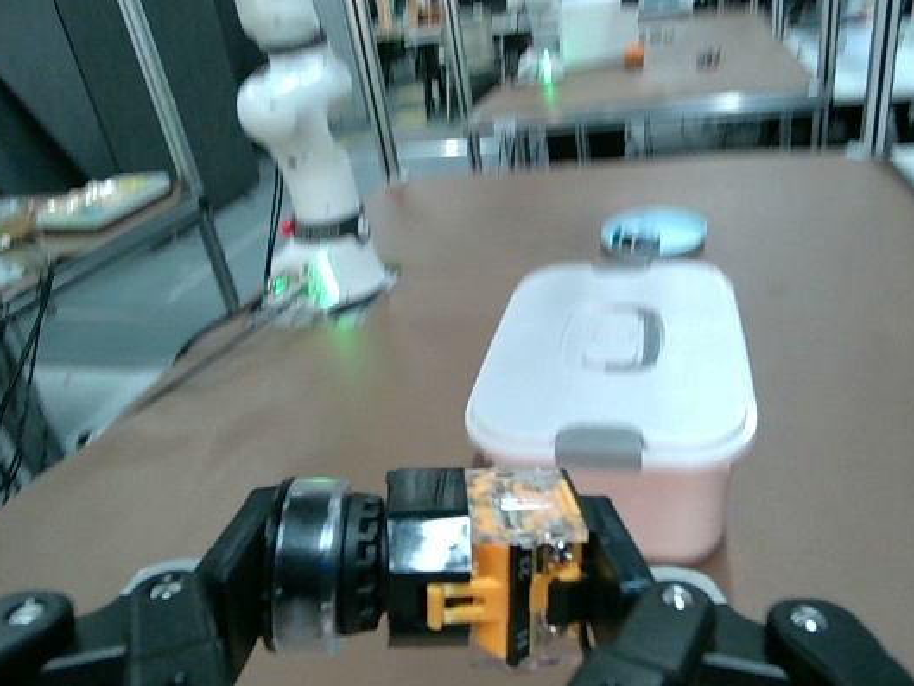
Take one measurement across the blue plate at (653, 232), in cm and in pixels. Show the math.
Physical size ~ 18.1 cm
Edges: (602, 234), (705, 234)
Size in the image = 705 - 602 = 103 px
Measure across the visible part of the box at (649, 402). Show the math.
Physical size ~ 24.9 cm
Edges: (487, 352), (752, 435)
Size in the image = sqrt((752 - 487)**2 + (435 - 352)**2) = 278 px
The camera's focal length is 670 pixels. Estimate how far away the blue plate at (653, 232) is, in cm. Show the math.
Distance from the camera = focal length * physical size / size in the image = 670 * 18.1 / 103 = 117.7 cm
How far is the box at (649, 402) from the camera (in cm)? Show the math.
Distance from the camera = focal length * physical size / size in the image = 670 * 24.9 / 278 = 60.0 cm
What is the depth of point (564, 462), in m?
0.52
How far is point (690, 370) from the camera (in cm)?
58.1
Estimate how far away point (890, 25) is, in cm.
135.1
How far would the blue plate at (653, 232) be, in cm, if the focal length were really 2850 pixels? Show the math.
Distance from the camera = focal length * physical size / size in the image = 2850 * 18.1 / 103 = 500.8 cm
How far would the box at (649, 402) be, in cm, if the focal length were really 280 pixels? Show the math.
Distance from the camera = focal length * physical size / size in the image = 280 * 24.9 / 278 = 25.1 cm
